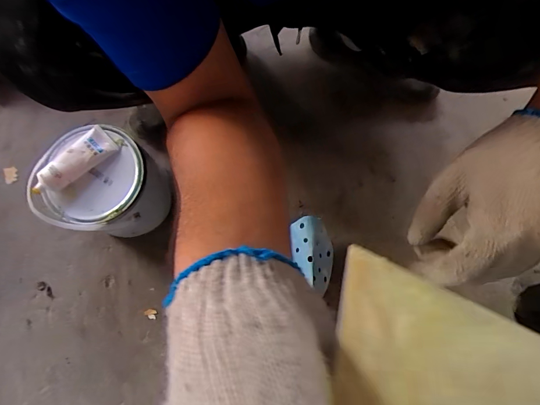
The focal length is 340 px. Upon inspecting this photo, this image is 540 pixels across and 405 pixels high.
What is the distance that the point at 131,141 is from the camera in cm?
53.7

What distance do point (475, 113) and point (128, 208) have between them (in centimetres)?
68.8

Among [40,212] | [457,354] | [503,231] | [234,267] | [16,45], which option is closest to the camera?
[457,354]

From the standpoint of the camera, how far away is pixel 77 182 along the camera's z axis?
52.6cm

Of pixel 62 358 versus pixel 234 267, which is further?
pixel 62 358

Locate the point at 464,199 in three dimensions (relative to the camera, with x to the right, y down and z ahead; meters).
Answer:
(0.145, -0.002, 0.252)

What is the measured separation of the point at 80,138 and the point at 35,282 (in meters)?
0.40

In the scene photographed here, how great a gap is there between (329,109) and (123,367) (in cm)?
62.5

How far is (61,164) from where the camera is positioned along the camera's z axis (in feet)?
1.69

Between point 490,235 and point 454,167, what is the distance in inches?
2.31

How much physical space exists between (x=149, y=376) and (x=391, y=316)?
613 mm

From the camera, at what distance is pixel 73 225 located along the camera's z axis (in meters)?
0.51

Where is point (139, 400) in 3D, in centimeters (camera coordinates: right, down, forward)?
(-22.9, 34.9, 59.5)

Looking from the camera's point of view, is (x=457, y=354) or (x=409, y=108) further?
(x=409, y=108)

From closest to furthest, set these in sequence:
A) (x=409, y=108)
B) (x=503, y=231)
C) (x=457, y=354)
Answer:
(x=457, y=354), (x=503, y=231), (x=409, y=108)

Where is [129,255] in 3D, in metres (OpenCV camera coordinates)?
(-0.277, 0.104, 0.665)

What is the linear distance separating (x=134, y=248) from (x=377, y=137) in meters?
0.53

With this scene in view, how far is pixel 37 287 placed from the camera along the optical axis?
2.373 feet

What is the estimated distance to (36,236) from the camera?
78.3 centimetres

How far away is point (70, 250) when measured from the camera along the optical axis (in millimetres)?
713

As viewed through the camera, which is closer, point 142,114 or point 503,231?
point 503,231

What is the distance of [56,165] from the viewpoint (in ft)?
1.69

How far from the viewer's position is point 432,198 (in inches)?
10.40
